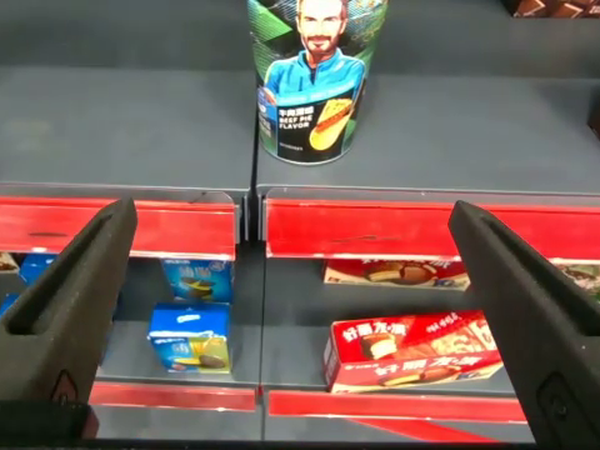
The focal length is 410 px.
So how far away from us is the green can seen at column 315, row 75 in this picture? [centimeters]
24.2 centimeters
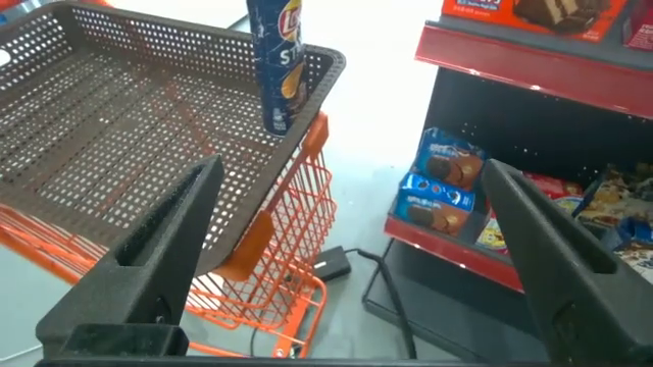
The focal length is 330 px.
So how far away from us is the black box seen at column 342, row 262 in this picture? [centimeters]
113.8 centimeters
